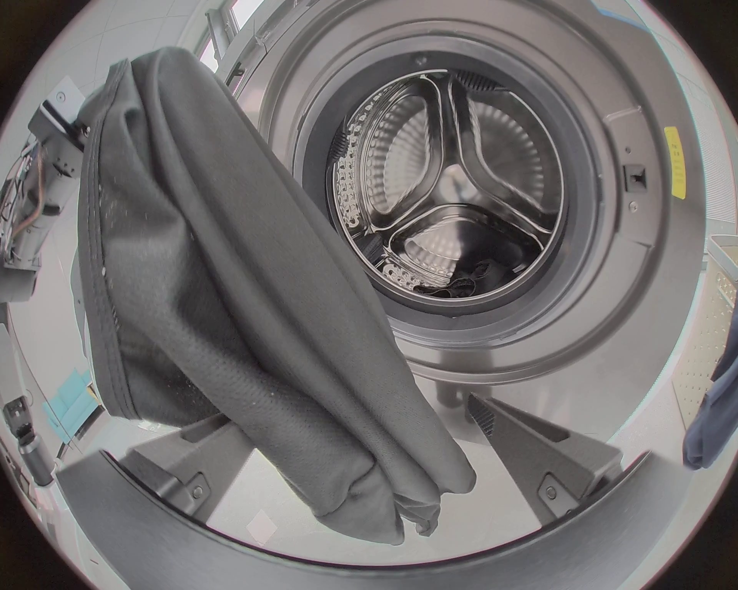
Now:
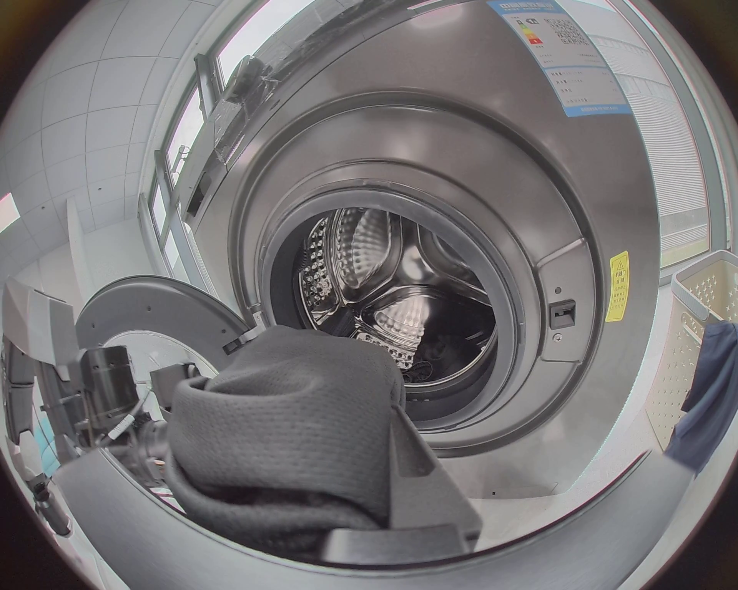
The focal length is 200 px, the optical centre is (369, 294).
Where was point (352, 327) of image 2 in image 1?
[380, 255]
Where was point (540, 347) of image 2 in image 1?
[617, 218]
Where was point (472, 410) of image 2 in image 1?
[540, 306]
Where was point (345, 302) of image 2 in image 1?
[373, 229]
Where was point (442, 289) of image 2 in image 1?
[483, 211]
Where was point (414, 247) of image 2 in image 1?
[455, 164]
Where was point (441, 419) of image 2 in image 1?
[498, 323]
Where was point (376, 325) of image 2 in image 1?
[405, 255]
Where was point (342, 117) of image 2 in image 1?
out of view
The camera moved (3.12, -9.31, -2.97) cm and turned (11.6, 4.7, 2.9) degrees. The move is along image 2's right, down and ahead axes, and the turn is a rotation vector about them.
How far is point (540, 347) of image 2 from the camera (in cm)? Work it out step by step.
Same point in image 1: (617, 218)
Lens distortion: too large to triangulate
Estimated depth ≈ 13.1 cm
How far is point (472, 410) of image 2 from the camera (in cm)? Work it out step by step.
Same point in image 1: (540, 306)
Lens distortion: too large to triangulate
Estimated depth ≈ 18.6 cm
